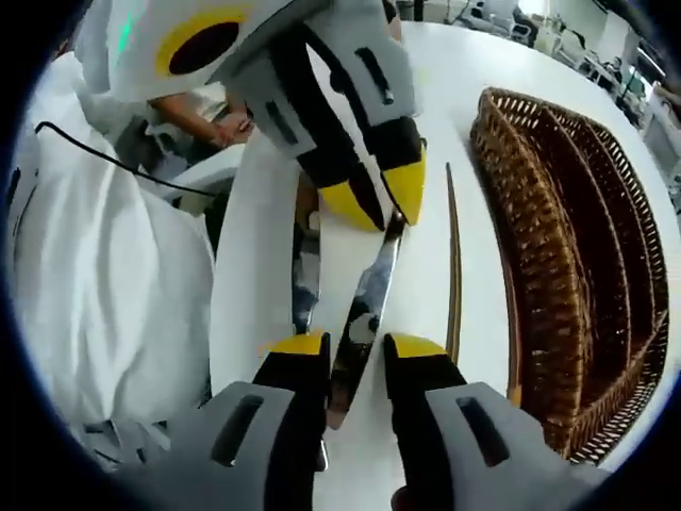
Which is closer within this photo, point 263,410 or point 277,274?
point 263,410

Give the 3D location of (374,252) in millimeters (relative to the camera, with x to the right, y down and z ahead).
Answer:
(13, 9, 140)

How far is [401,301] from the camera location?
12.6cm

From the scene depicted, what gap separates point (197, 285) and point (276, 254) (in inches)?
6.85

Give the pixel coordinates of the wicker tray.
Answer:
[575,244]

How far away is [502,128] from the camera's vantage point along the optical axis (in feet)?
0.388

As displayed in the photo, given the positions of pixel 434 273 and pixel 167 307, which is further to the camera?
pixel 167 307

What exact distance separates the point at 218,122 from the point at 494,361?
751 millimetres

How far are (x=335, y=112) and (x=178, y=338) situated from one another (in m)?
0.299

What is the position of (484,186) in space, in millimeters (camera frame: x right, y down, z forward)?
(102, -40, 152)

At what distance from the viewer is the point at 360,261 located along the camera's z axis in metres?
0.138

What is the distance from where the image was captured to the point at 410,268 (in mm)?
134

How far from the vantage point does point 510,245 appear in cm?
12.9

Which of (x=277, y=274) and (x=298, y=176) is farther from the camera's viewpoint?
(x=298, y=176)

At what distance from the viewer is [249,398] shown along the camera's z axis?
0.175 feet

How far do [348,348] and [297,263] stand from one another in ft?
0.203

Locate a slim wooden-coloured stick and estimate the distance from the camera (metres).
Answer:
[453,266], 0.131 metres

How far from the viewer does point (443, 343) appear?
0.373 ft

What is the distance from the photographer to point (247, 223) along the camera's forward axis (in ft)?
0.517
